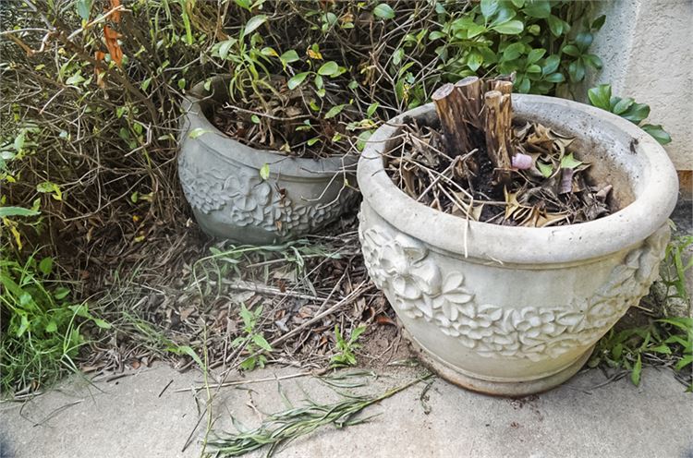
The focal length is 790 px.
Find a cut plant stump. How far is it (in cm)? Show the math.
Position in the image: (499, 133)
Edge pixels: (502, 81), (502, 183)
Apparent size = 183 - 81 = 102 px
Real size ≈ 15.6 cm
Depth = focal length × real size / apparent size = 790 × 15.6 / 102 = 120.8 cm
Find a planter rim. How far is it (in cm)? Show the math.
Position in the image: (526, 238)
Edge pixels: (368, 202), (675, 202)
Apparent size = 675 - 368 = 307 px
Real size ≈ 42.4 cm
Depth = focal length × real size / apparent size = 790 × 42.4 / 307 = 109.1 cm
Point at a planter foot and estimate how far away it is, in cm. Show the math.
Position in the image: (495, 385)
Edge pixels: (421, 363), (569, 378)
Apparent size = √((569 - 421)² + (378 - 363)²) = 149 px
Real size ≈ 24.6 cm
Depth = focal length × real size / apparent size = 790 × 24.6 / 149 = 130.4 cm
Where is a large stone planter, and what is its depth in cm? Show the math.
Position in the image: (518, 271)
Edge pixels: (396, 310), (676, 191)
Apparent size = √((676 - 396)² + (310 - 191)²) = 304 px
Real size ≈ 43.6 cm
Depth = focal length × real size / apparent size = 790 × 43.6 / 304 = 113.3 cm
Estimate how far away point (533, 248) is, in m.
1.048
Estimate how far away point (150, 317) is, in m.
1.522
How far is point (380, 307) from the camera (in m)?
1.473
